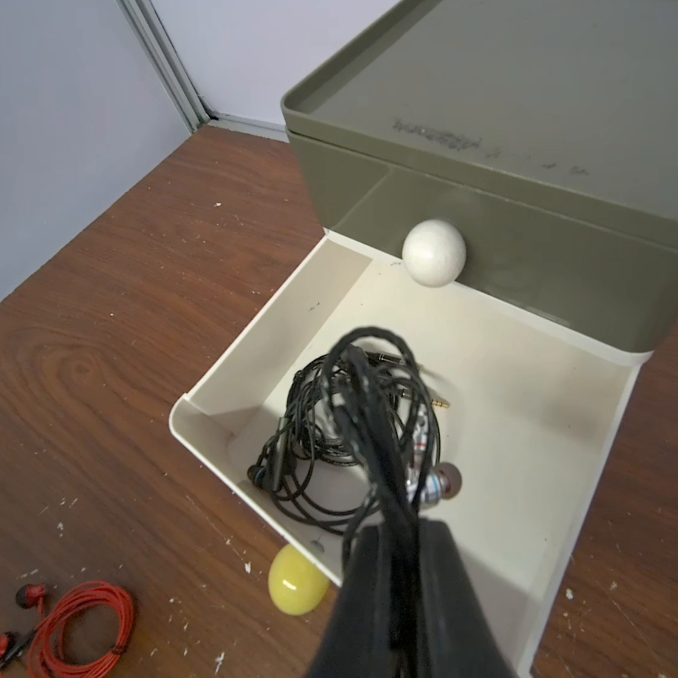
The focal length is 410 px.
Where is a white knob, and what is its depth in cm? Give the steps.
Location: (434, 244)
Edge pixels: (402, 253), (465, 253)
Span in pixels = 465 - 402 = 63 px
True span: about 2.8 cm
Depth = focal length * true span / span in pixels = 410 * 2.8 / 63 = 18.2 cm
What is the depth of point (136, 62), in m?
0.593
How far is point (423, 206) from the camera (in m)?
0.181
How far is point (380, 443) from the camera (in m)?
0.088
